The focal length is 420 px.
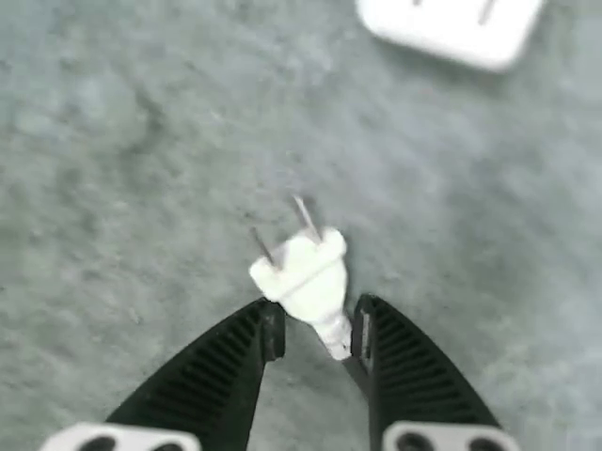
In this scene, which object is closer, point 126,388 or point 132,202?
point 132,202

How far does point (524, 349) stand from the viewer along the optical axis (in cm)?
13.4

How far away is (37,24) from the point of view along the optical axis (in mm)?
96

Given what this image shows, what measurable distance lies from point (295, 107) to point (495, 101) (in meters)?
0.048

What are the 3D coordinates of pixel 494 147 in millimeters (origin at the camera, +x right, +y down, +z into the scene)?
(46, -20, 106)

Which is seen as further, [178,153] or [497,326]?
[497,326]

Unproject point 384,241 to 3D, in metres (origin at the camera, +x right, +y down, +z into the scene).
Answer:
(0.021, 0.004, 0.118)

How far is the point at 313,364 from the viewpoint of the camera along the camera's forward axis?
14.0 cm

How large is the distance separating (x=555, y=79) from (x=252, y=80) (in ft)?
0.232

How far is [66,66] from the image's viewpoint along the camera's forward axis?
0.100 meters

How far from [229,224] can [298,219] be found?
0.063 feet

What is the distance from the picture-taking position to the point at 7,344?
13.8 cm

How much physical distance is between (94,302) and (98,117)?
5.8 cm

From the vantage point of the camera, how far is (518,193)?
0.364 ft

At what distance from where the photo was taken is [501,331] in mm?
131

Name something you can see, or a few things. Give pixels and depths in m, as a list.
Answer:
- white outlet socket [451,26]: 0.078 m
- white two-prong plug [299,266]: 0.112 m

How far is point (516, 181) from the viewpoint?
110 millimetres
